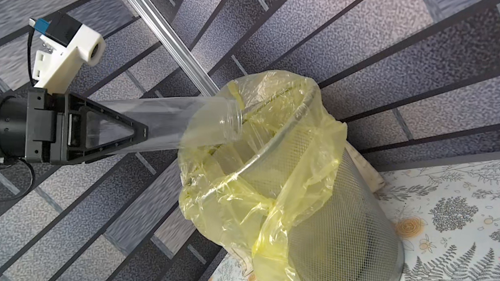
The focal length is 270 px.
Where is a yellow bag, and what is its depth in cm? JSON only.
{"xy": [256, 184], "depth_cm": 28.8}
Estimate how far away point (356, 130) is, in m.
0.606
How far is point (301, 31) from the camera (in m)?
0.540
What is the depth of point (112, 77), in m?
0.706
